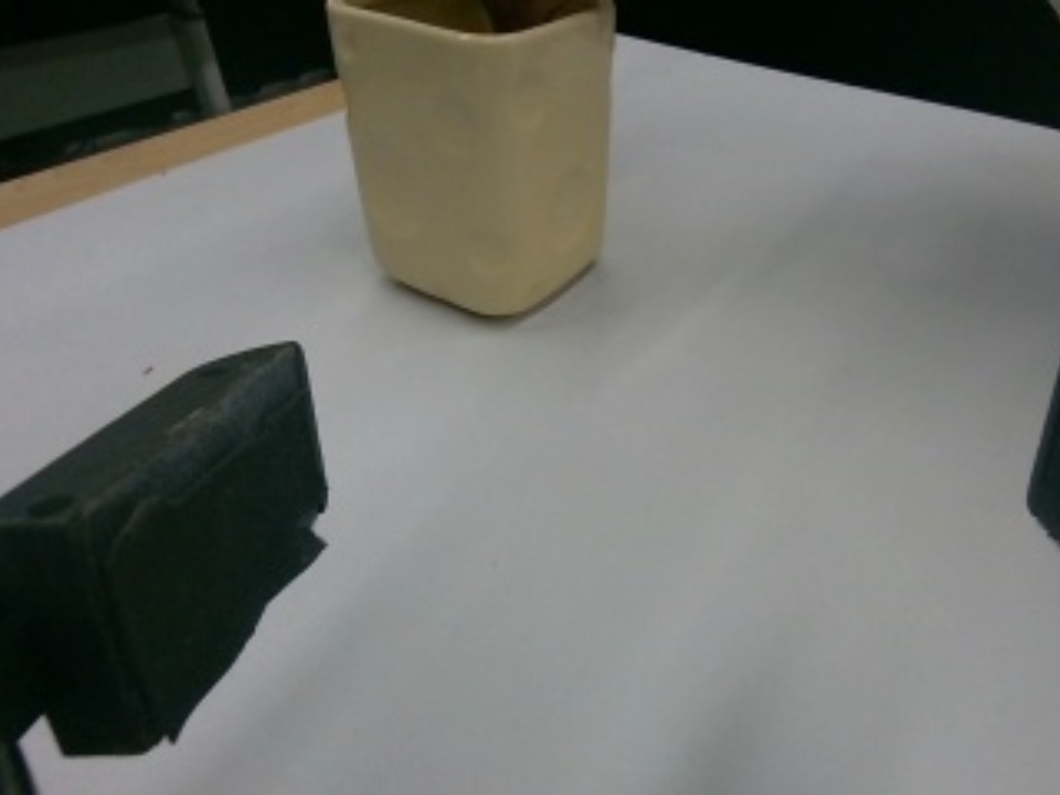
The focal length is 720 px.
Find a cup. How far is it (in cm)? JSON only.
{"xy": [478, 104], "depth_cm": 23.3}
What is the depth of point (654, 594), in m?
0.203
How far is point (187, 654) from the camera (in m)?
0.062
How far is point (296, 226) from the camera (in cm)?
34.7
